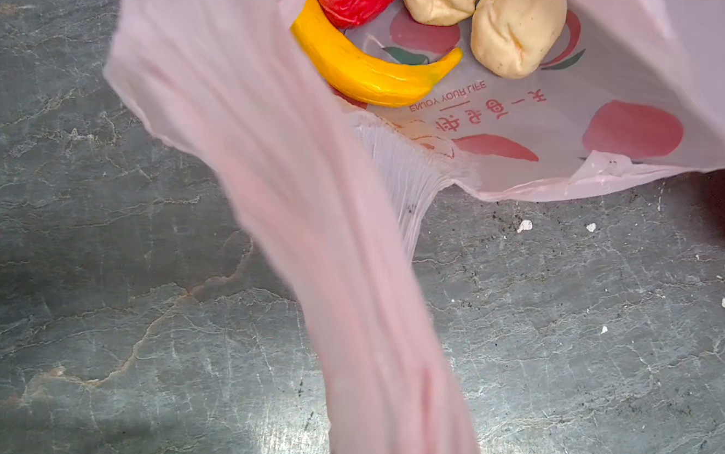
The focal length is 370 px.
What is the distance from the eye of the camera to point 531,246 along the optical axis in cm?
28.2

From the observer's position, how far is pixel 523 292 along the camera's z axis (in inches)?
10.88

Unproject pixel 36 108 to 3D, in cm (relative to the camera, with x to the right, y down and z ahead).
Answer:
(-25.9, -8.8, 29.5)

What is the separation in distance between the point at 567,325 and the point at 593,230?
0.072 meters

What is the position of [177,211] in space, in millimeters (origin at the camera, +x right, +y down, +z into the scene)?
(-141, -11, 283)

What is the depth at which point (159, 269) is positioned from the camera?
0.904 ft

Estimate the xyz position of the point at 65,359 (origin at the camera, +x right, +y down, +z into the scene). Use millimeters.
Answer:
(-211, 88, 265)

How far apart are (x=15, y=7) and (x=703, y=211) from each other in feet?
1.913

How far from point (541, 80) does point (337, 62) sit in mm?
150

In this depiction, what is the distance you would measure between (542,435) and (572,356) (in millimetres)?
57

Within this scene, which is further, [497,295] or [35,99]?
[35,99]

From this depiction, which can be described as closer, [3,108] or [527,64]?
[527,64]

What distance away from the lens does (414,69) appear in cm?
26.6

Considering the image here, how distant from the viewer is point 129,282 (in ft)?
0.898

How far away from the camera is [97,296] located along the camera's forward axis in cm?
27.2

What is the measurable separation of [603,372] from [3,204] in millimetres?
464

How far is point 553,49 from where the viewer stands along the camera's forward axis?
26.8 centimetres

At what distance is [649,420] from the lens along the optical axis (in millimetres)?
263

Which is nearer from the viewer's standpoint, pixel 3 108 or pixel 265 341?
pixel 265 341

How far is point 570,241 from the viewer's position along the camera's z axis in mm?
283

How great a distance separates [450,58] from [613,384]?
0.254 metres
